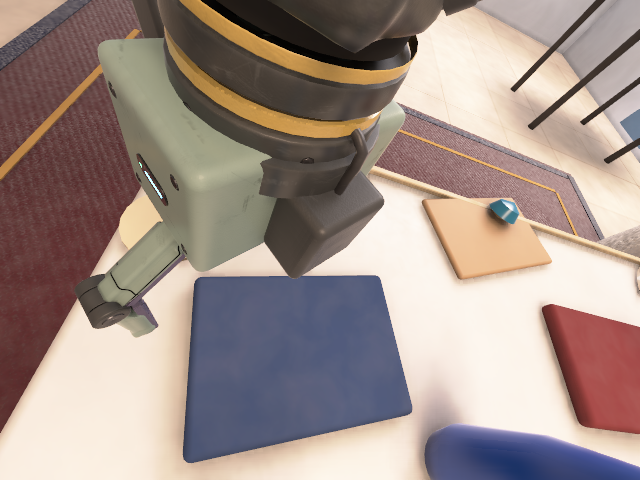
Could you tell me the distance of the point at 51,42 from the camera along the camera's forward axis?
3.180ft

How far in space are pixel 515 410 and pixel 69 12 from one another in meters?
1.750

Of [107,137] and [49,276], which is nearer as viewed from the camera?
[49,276]

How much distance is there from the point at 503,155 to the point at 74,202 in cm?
200.4

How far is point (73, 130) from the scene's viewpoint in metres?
0.841

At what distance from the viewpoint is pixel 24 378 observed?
55.7cm

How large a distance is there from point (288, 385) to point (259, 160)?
0.277 metres

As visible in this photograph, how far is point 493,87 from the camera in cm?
219.0

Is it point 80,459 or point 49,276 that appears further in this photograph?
point 49,276

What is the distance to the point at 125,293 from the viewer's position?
0.121m

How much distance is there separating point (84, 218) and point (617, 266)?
4.296 feet

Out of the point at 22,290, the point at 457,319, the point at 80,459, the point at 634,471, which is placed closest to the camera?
the point at 634,471

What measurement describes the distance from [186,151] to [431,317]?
1.390ft

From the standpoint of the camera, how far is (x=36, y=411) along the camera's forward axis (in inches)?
9.33

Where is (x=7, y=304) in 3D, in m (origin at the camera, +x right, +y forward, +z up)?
(-0.663, 0.601, -0.137)

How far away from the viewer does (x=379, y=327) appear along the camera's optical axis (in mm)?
355

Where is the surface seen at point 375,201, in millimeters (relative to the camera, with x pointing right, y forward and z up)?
(18, 93, 13)

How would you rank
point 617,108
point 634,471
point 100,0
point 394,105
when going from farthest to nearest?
point 617,108, point 100,0, point 634,471, point 394,105

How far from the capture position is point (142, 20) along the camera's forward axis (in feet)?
0.380

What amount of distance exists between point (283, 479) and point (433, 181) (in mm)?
1291

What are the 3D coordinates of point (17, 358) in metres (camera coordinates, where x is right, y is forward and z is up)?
(-0.605, 0.567, -0.237)

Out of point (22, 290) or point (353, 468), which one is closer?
point (353, 468)

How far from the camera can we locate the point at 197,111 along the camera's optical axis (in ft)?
0.224
